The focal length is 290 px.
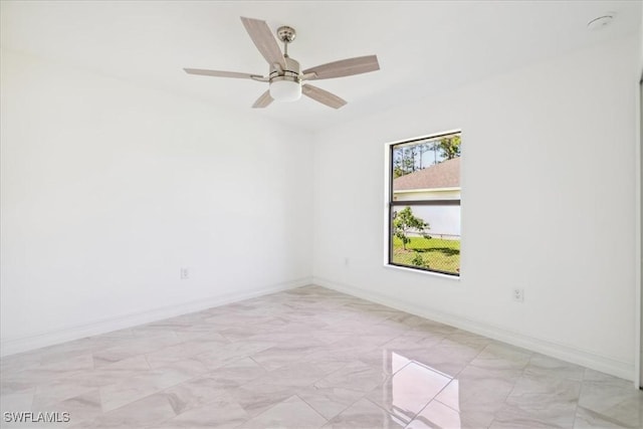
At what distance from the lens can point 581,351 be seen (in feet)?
7.44

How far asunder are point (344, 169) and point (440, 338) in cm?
253

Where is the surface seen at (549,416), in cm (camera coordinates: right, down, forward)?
(135, 120, 170)

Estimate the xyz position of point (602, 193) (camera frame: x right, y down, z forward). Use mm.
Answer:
(2141, -161, 2184)

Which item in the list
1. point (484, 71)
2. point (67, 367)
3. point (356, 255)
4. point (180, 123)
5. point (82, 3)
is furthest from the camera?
point (356, 255)

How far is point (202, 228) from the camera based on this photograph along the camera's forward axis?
3.53 meters

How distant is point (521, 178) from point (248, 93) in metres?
2.91

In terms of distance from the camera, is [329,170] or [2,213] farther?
[329,170]

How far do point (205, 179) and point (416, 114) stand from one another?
8.75 feet

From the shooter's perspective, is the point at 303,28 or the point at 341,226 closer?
the point at 303,28

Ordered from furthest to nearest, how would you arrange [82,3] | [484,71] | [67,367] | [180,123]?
[180,123] → [484,71] → [67,367] → [82,3]

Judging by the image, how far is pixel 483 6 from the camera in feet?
6.05

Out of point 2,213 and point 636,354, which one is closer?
point 636,354

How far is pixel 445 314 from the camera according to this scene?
3.10m

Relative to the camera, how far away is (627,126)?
82.0 inches

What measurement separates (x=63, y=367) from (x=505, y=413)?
3.12 m

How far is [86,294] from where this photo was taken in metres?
2.74

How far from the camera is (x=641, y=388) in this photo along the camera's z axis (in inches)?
76.5

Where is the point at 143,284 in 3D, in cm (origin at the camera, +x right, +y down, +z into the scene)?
(-192, 76, 308)

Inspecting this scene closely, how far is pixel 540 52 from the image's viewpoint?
7.65 ft

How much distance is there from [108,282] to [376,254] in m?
3.03

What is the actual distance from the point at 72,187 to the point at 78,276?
2.76 feet

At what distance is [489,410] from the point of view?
5.75ft
